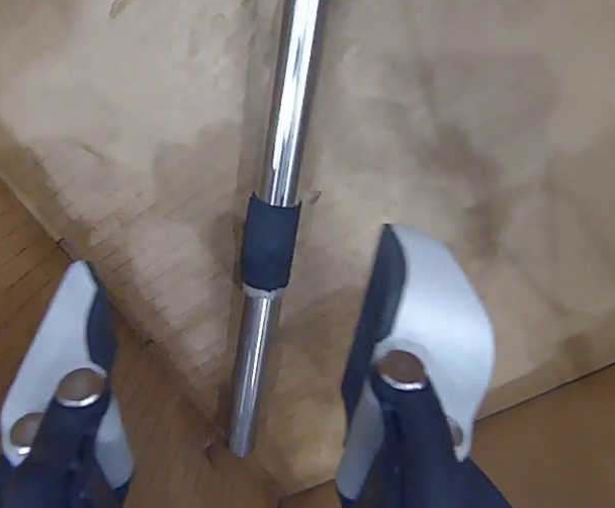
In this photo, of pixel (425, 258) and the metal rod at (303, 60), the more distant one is the metal rod at (303, 60).
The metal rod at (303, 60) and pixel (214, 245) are 3.4 inches apart.
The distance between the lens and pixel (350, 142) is 7.1 inches.
